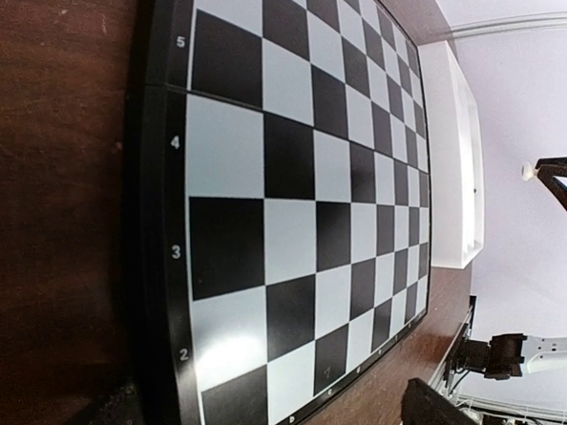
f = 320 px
L/R offset to the board at (282, 172) from the tips (cm)? Format: JSON Count right as positive. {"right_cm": 0.3}
what is distance of the board at (282, 172) to the camera
(Unit: cm) Format: JSON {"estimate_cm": 12.8}
